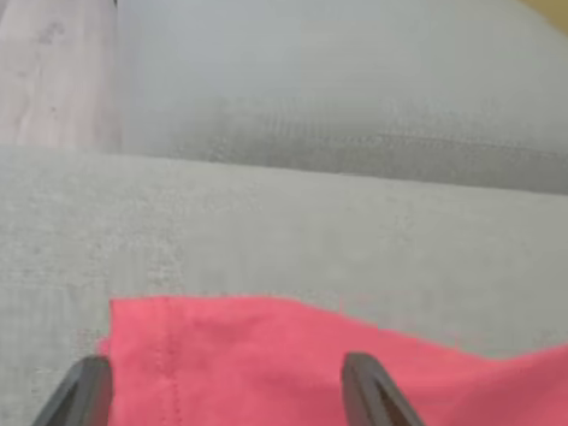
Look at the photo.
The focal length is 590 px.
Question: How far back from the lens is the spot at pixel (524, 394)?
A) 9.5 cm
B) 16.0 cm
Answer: B

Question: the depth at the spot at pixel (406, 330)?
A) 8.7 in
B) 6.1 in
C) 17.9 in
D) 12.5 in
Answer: A

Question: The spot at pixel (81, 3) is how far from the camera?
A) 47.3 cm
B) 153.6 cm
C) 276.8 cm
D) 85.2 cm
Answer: B

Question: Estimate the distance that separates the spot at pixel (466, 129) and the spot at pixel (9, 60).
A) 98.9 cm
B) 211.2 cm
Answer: A

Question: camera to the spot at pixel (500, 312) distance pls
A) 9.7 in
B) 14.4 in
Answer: A

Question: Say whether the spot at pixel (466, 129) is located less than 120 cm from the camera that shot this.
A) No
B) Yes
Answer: B

